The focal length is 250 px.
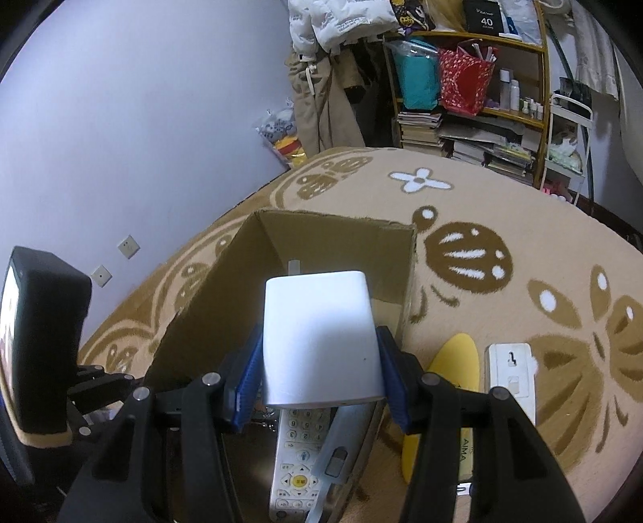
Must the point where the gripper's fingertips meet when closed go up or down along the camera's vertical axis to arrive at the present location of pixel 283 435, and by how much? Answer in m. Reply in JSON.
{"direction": "down", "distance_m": 0.091}

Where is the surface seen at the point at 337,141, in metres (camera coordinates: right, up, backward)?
(0.083, 0.604, -1.075)

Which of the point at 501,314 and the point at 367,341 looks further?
the point at 501,314

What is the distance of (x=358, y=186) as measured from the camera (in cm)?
40.4

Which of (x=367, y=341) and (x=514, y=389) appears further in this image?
(x=514, y=389)

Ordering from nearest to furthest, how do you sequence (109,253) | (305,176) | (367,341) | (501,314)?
(367,341), (501,314), (305,176), (109,253)

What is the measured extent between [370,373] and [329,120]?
3.829ft

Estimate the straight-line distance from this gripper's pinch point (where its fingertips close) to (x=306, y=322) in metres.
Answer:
0.030

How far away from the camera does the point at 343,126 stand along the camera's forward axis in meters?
1.015

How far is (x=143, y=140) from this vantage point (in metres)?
0.748

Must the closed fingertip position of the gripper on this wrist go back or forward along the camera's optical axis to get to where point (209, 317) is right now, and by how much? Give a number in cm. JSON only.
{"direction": "forward", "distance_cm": 5.2}

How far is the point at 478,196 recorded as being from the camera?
320 millimetres

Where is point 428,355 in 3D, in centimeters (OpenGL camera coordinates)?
(10.0, -8.1, -20.4)

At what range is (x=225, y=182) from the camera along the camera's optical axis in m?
1.113

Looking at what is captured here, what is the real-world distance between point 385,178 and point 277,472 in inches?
17.12

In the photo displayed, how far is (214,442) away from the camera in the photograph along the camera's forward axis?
48 mm

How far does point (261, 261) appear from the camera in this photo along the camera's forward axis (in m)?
0.235

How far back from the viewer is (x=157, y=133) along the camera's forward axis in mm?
780

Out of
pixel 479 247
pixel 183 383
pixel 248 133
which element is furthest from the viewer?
pixel 248 133

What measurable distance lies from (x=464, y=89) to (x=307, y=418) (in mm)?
1009

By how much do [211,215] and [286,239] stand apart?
1.067m

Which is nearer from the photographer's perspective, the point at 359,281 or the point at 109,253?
the point at 359,281

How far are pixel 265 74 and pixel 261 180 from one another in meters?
0.589

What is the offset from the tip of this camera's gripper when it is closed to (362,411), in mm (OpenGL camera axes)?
(31, -70, -31)

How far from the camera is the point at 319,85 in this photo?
855 millimetres

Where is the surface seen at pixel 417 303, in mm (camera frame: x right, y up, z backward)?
(101, -37, -242)

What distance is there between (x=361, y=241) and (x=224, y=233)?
12.42 inches
